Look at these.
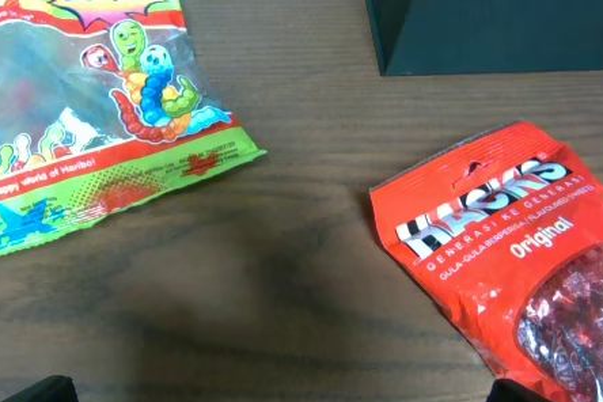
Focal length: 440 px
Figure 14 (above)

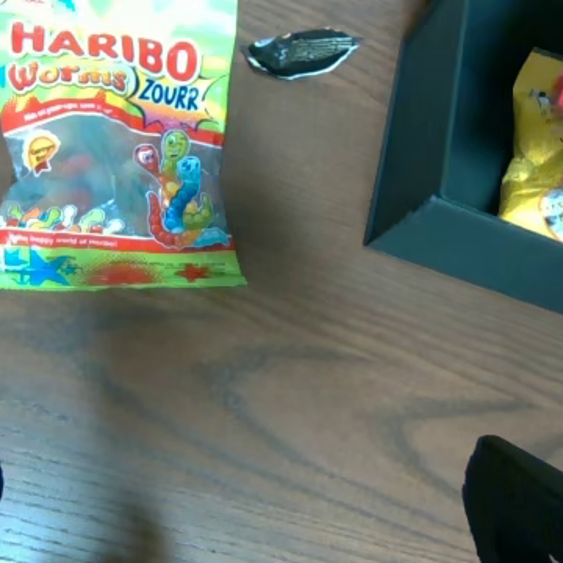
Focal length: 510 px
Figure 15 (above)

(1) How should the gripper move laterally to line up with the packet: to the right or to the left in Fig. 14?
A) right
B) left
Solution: A) right
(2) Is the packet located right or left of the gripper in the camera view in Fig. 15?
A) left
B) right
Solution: A) left
